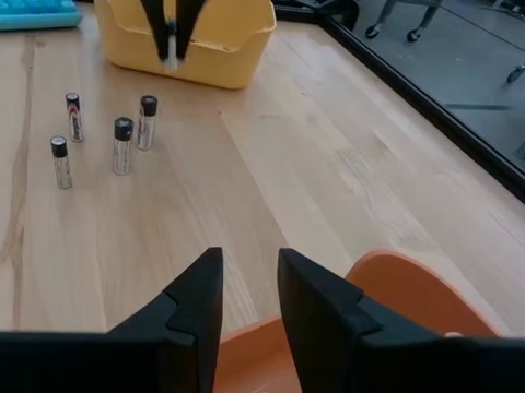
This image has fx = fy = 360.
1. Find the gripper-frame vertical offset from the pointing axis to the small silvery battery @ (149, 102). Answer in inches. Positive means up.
1.1
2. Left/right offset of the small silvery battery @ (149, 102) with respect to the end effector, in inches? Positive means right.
-2.7
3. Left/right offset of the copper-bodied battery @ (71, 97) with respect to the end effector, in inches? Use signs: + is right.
-5.0
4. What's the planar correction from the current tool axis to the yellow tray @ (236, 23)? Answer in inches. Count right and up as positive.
0.4, 4.3
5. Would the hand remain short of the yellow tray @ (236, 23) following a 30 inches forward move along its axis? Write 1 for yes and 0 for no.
0
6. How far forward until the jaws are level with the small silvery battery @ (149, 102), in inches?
7.8
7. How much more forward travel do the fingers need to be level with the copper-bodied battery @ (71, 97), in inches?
7.6
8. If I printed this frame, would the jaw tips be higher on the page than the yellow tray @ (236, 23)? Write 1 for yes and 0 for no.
0
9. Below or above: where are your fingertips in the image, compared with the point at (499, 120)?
below
